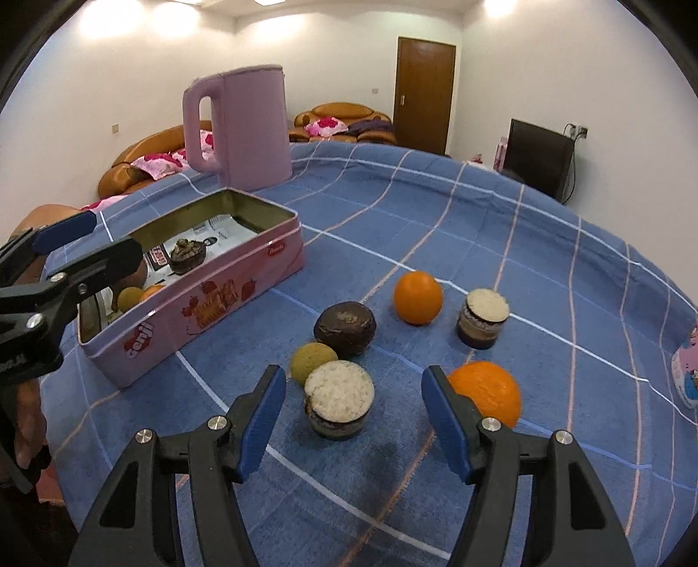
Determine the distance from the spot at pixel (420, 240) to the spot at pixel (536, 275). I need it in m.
about 0.137 m
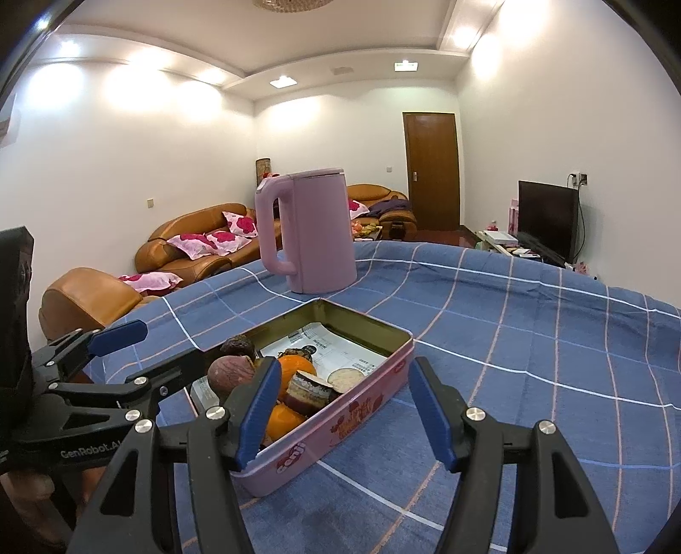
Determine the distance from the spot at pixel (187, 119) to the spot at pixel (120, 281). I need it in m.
about 2.832 m
